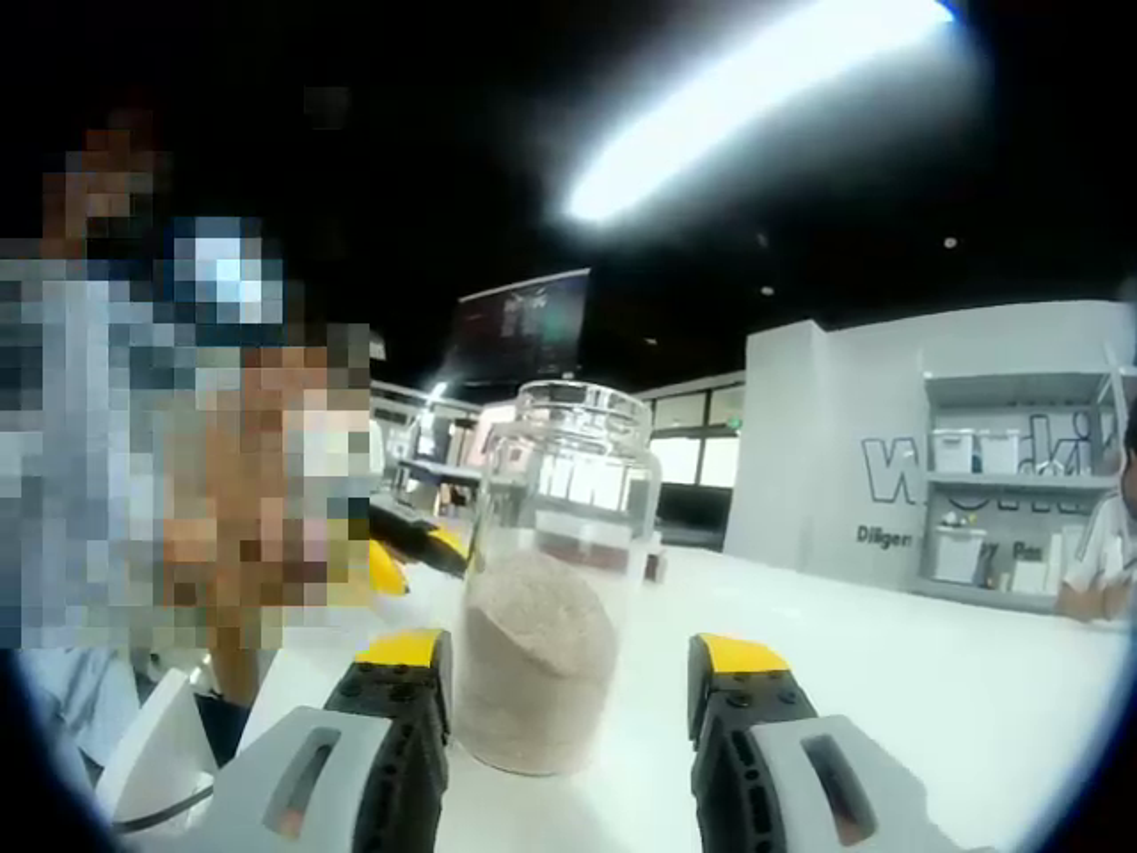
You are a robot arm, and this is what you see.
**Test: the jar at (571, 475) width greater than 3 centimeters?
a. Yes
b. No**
a

